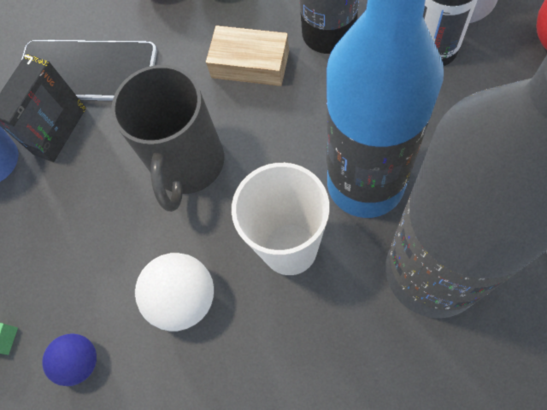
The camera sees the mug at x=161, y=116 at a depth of 533 mm.
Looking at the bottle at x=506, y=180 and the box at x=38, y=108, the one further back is the box.
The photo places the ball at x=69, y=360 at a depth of 452 mm.
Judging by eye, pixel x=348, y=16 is 538 mm from the camera.
